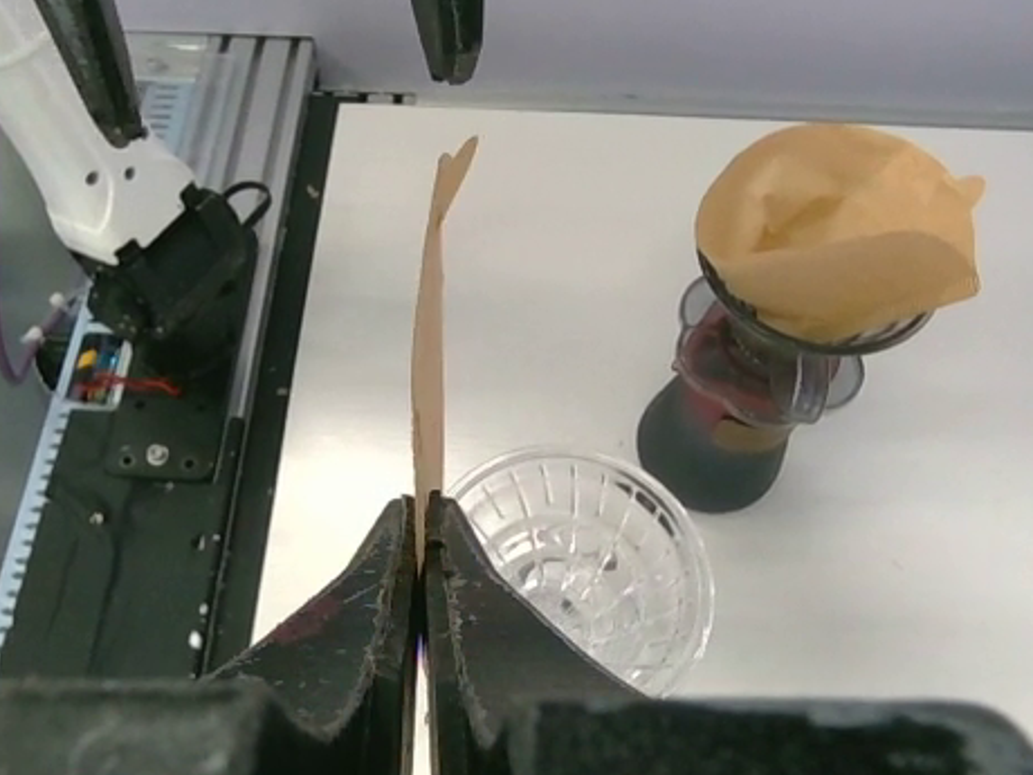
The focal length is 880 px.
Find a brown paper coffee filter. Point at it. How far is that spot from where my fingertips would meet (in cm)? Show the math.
Where the fingertips would meet: at (424, 518), depth ≈ 14.9 cm
Brown paper coffee filter: at (858, 243), depth ≈ 34.3 cm
Ahead = object depth - fingertip depth = 34.3 - 14.9 = 19.4 cm
Right of the fingertips ≈ 16.5 cm
Down from the fingertips ≈ -8.1 cm
Straight-line distance = √(ahead² + right² + down²) = √(19.4² + 16.5² + (-8.1)²) = 26.7 cm
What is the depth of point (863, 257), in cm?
34.7
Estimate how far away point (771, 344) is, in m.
0.379
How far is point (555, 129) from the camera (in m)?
0.703
